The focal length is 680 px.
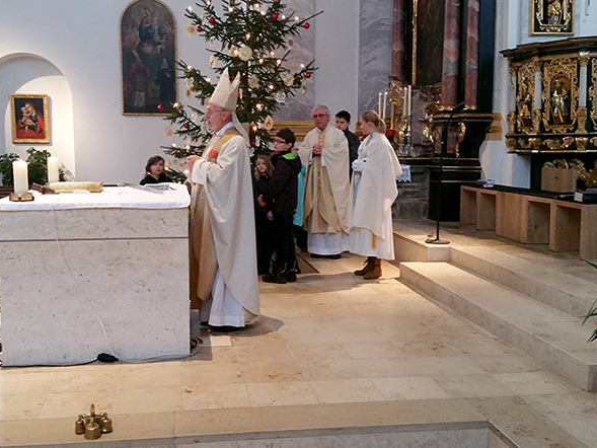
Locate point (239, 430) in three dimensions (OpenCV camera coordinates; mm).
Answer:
(-290, 1017, 3362)

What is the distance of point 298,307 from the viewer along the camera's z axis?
6052 millimetres

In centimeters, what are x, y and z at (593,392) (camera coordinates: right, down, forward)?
(170, 98, 405)

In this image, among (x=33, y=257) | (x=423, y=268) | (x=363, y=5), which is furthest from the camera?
(x=363, y=5)

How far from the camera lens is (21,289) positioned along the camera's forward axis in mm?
4205

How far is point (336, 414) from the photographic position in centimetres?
359

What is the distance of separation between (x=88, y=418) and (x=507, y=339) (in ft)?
10.2

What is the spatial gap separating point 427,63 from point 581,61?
3460 millimetres

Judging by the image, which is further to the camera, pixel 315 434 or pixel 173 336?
pixel 173 336

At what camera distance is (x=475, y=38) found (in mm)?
9267

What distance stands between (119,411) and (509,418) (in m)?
2.05

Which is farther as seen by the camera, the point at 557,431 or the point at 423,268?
the point at 423,268

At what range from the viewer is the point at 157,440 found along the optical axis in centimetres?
326

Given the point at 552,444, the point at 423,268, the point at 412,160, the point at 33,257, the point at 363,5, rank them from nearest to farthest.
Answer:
the point at 552,444, the point at 33,257, the point at 423,268, the point at 412,160, the point at 363,5

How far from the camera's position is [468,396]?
393 centimetres

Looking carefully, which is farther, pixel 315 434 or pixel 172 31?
pixel 172 31

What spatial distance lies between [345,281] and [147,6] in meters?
7.53

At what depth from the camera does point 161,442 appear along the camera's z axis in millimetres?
3258

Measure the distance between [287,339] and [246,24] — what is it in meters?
3.81

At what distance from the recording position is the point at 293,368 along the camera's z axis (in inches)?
173

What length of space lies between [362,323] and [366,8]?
830cm

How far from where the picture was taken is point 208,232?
4.97 metres

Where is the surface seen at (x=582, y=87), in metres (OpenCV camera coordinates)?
(3.24, -1.56, 8.00)
